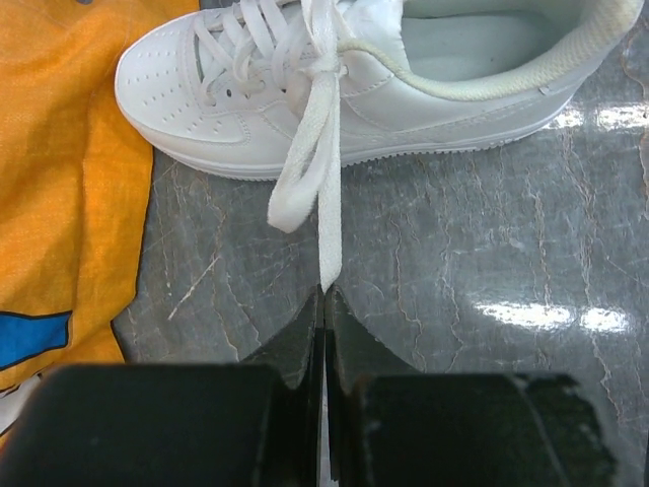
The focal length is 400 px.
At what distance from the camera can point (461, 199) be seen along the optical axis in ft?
0.851

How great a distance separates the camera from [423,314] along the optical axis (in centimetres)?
26.9

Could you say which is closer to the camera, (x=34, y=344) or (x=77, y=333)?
(x=34, y=344)

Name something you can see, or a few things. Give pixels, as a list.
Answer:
- lace (327,233)

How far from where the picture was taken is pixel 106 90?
26.7 centimetres

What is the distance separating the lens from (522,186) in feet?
0.825

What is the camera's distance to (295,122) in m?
0.212

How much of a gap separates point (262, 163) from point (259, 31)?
0.083m

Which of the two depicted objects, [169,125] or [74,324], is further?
[74,324]

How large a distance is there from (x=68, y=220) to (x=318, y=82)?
0.205 m

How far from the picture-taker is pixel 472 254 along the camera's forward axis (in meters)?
0.260

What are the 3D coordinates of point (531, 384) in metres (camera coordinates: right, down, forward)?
(0.017, 0.012, 0.033)

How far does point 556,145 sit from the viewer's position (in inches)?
9.70

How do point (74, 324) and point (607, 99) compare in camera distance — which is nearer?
point (607, 99)

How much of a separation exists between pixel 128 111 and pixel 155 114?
22 millimetres

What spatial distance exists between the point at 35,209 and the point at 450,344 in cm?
28.2

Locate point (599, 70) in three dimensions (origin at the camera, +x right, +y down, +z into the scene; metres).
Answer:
(0.163, -0.106, 0.239)

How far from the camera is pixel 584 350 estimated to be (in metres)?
0.249
